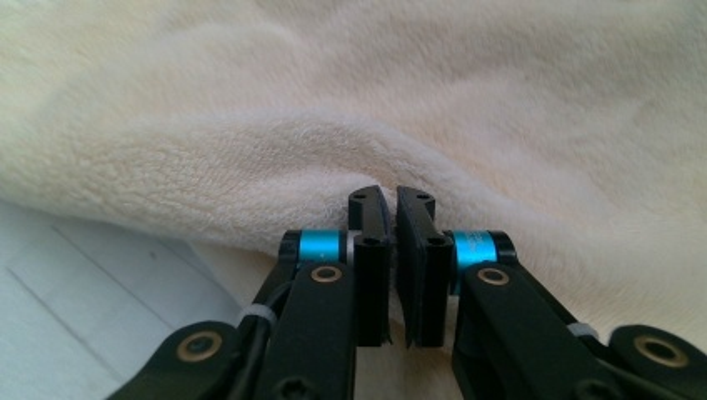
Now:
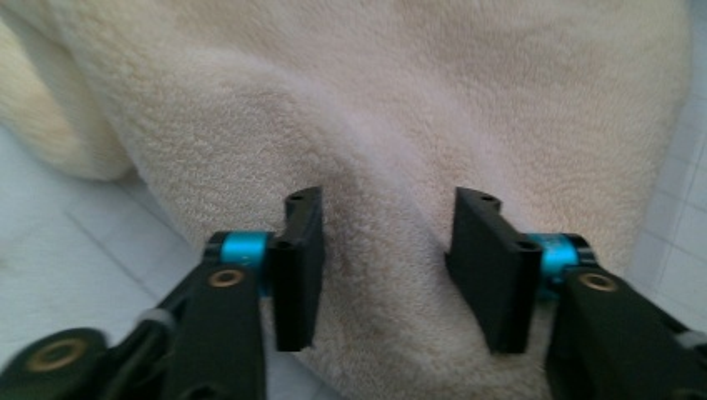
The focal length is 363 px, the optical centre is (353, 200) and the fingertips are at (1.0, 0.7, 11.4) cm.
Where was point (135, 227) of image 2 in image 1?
[82, 282]
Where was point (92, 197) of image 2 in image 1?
[37, 250]
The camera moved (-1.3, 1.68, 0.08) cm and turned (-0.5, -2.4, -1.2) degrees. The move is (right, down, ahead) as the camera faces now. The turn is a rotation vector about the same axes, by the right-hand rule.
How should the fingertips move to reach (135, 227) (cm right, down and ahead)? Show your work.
In image 1: (82, 282)
Lens distortion: small
With the camera's turn undone = (82, 282) rotated by (0.5, 2.4, 1.2) degrees = (104, 271)
Shift in y = 271 - 227 = 44 px
Pixels from centre = 271 - 200 = 71 px
Depth = (focal length × move down - pixels from centre × move ahead) / shift = (363 × 1.68 - 71 × 0.08) / 44 = (609.84 - 5.68) / 44 = 604.16 / 44 = 13.7 cm
Right of the camera = (x - centre x) × depth / focal length = (135 - 353) × 13.7 / 363 = -8.2 cm
Down from the camera = (y - centre y) × depth / focal length = (227 - 200) × 13.7 / 363 = 1.0 cm
From the fingertips = (right, down, depth) - fingertips = (-8.2, 1.0, 13.7) - (1.0, 0.7, 11.4) = (-9.2, 0.3, 2.3) cm
Between the fingers? no
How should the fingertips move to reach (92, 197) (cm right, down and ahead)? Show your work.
In image 1: (37, 250)
Lens distortion: small
With the camera's turn undone = (37, 250) rotated by (0.5, 2.4, 1.2) degrees = (62, 239)
Shift in y = 239 - 197 = 42 px
Pixels from centre = 239 - 200 = 39 px
Depth = (focal length × move down - pixels from centre × move ahead) / shift = (363 × 1.68 - 39 × 0.08) / 42 = (609.84 - 3.12) / 42 = 606.72 / 42 = 14.4 cm
Right of the camera ≈ -10.5 cm
Down from the camera ≈ -0.1 cm
From the fingertips = (right, down, depth) - fingertips = (-10.5, -0.1, 14.4) - (1.0, 0.7, 11.4) = (-11.5, -0.8, 3.0) cm
Between the fingers? no
